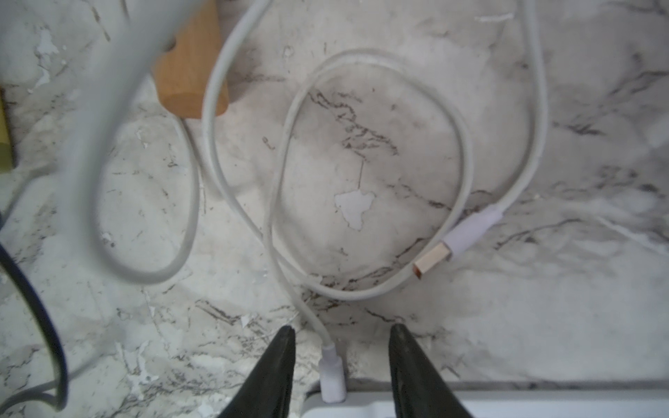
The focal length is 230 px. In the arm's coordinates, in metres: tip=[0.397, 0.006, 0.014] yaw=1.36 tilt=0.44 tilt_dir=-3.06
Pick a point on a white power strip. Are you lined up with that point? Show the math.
White power strip: pixel (509, 404)
Spot straight below the gripper: (340, 330)
Error right in the picture ~ 0.068 m
Error up in the picture ~ -0.021 m
Picture right, in the arm's axes = (cos(yaw), sin(yaw)) = (cos(1.36), sin(1.36)) = (0.209, 0.978)
Picture up, in the arm's axes = (-sin(yaw), cos(yaw)) = (-0.978, 0.209)
Move = error right * picture right + error up * picture up = 0.068 * (0.209, 0.978) + (-0.021) * (-0.978, 0.209) = (0.035, 0.062) m
Goal = tip + move = (0.397, 0.006) + (0.035, 0.062) = (0.432, 0.068) m
Distance to move = sqrt(0.035**2 + 0.062**2) = 0.071 m
Lined up (within 0.02 m)? 0.071 >= 0.02, so no
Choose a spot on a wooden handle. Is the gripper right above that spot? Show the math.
Wooden handle: pixel (182, 68)
Spot straight below the gripper: (340, 330)
Error right in the picture ~ -0.050 m
Error up in the picture ~ 0.094 m
Picture right, in the arm's axes = (cos(yaw), sin(yaw)) = (cos(1.36), sin(1.36)) = (0.209, 0.978)
Picture up, in the arm's axes = (-sin(yaw), cos(yaw)) = (-0.978, 0.209)
Move = error right * picture right + error up * picture up = -0.050 * (0.209, 0.978) + 0.094 * (-0.978, 0.209) = (-0.102, -0.029) m
Goal = tip + move = (0.397, 0.006) + (-0.102, -0.029) = (0.295, -0.023) m
Distance to move = sqrt((-0.102)**2 + (-0.029)**2) = 0.106 m
Lined up (within 0.02 m)? 0.106 >= 0.02, so no
